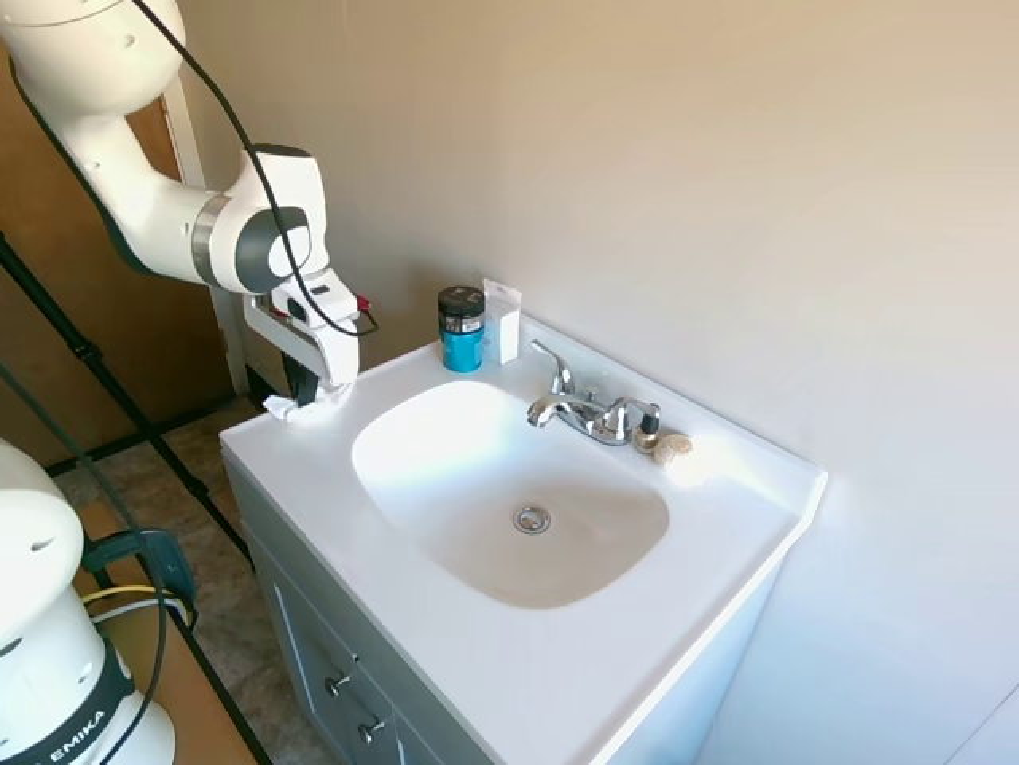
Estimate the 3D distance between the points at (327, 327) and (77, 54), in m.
0.355
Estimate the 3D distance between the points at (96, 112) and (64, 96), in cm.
2.0
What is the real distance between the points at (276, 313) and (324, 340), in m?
0.083
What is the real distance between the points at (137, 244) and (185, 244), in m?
0.054
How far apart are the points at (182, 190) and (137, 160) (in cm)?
4.5
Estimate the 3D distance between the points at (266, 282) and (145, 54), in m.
0.234
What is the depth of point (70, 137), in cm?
50.3
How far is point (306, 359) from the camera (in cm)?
76.2
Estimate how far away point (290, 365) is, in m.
0.814
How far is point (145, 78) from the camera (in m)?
0.429
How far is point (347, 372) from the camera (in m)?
0.746
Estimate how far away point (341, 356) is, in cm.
73.0
